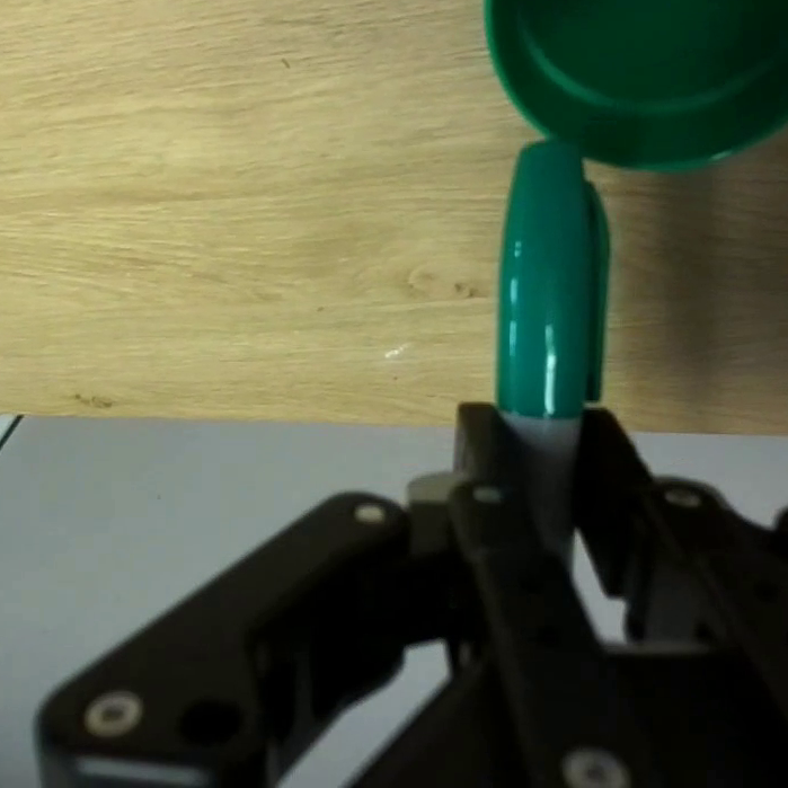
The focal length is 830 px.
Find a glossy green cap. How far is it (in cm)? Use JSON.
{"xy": [557, 233], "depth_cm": 15.3}
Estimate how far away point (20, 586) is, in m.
0.872
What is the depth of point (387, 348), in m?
0.398
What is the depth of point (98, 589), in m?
0.835
